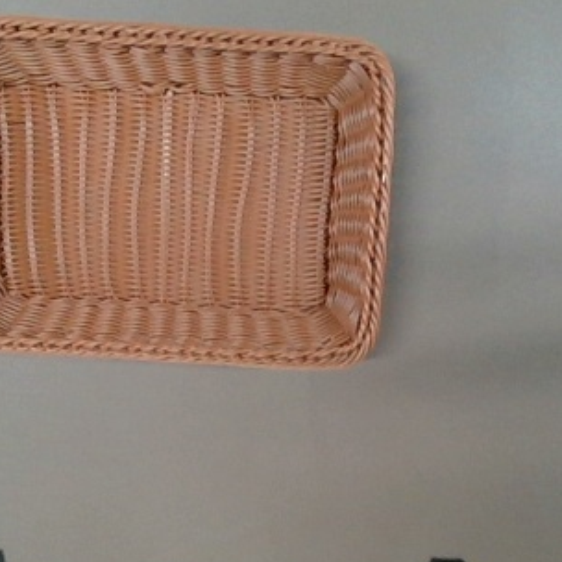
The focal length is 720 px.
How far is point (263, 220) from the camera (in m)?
0.596
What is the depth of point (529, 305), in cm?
61.2
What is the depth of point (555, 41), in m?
0.573
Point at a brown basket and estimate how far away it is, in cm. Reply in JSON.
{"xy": [156, 193], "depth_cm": 59.2}
